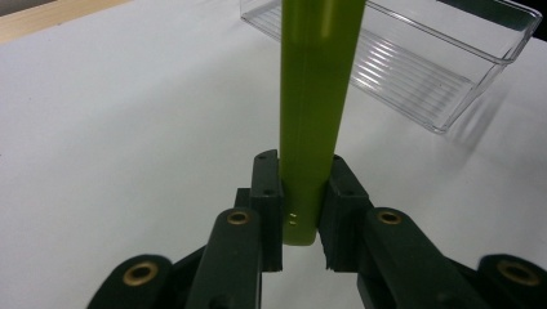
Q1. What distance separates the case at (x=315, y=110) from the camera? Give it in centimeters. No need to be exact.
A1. Its depth is about 7 centimeters.

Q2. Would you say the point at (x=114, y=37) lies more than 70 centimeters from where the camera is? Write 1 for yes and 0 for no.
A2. 0

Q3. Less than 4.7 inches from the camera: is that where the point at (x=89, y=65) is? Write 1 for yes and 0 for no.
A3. 0

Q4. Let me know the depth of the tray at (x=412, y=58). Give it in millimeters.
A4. It's 306 millimeters away.

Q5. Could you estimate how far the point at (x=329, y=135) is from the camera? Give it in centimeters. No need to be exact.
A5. It's 8 centimeters away.

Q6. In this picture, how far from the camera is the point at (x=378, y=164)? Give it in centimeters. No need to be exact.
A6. The camera is 22 centimeters from the point at (x=378, y=164).

